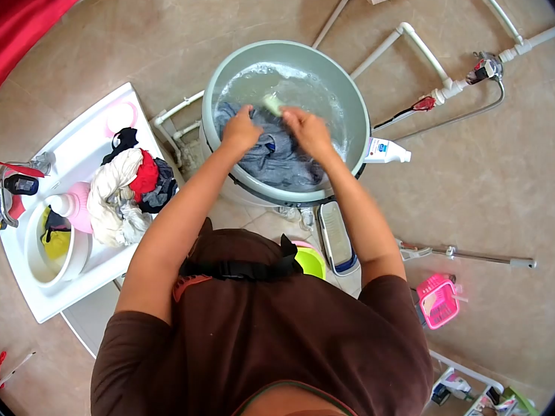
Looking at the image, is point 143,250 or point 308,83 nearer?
point 143,250

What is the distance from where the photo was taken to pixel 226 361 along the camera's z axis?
0.196m

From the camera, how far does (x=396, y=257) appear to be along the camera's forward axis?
0.371 m

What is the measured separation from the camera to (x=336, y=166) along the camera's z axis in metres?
0.408

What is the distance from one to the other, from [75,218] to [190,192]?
440 mm

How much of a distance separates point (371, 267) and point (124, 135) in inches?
26.88

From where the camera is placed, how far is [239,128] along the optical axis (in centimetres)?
39.8

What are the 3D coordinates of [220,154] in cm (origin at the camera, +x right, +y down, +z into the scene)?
(-9.5, -9.0, 37.1)

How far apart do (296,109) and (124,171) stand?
44.1cm

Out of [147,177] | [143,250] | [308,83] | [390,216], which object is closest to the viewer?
[143,250]

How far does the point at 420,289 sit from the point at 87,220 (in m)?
1.393

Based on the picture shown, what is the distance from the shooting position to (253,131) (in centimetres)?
41.2

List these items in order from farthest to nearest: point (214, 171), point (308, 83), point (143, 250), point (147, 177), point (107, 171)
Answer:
point (308, 83), point (147, 177), point (107, 171), point (214, 171), point (143, 250)

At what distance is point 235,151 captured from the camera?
1.253ft

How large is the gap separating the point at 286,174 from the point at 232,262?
262 millimetres

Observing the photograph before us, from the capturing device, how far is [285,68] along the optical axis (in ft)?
1.857

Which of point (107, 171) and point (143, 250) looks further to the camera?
point (107, 171)

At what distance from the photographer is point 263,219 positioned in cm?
144.7

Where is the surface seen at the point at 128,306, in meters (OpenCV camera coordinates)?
(-0.185, 0.128, 0.226)

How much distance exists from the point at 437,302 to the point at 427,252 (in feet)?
1.054

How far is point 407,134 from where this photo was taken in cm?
81.1

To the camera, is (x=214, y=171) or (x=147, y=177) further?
(x=147, y=177)

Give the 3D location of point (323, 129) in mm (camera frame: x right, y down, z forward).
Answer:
(93, -153, 429)
